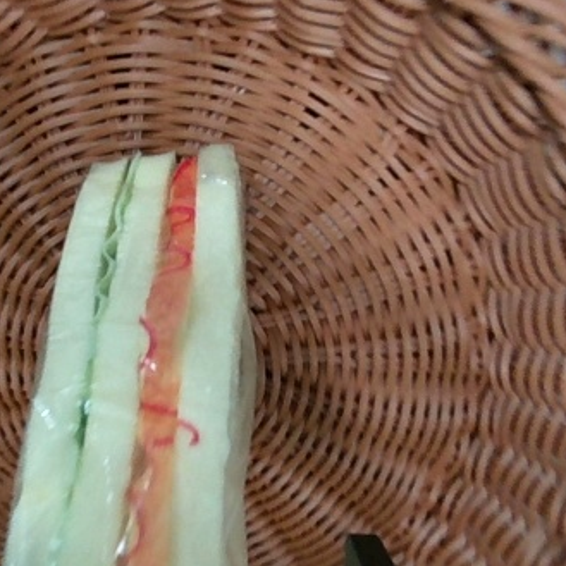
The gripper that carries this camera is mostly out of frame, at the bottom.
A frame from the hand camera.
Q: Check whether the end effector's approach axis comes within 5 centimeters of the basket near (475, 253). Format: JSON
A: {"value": false}
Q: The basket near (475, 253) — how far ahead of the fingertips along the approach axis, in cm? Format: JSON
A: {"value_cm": 6.4}
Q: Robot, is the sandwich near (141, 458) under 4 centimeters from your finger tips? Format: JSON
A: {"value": true}
